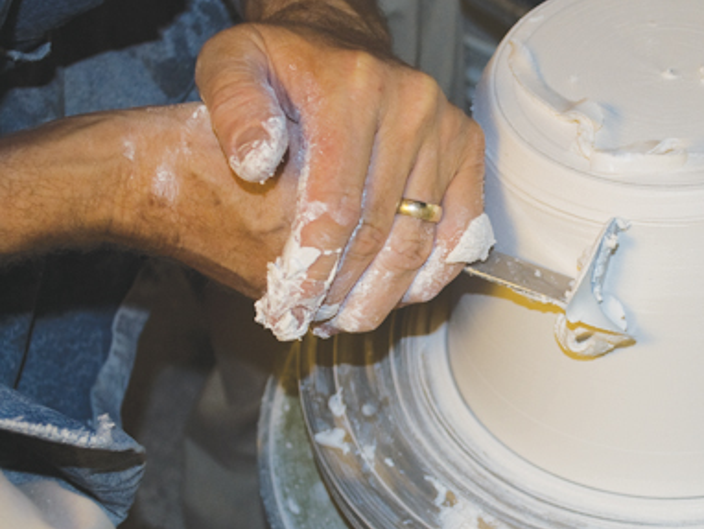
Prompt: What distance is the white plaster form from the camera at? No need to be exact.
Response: 61 centimetres

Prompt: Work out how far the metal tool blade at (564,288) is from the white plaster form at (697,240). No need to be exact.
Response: 6 centimetres

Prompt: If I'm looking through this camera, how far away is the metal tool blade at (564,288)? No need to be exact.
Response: 62 centimetres

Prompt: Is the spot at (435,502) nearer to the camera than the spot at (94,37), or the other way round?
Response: the spot at (435,502)

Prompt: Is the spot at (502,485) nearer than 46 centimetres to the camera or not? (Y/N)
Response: N

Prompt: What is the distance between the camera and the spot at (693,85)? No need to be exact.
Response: 65 centimetres

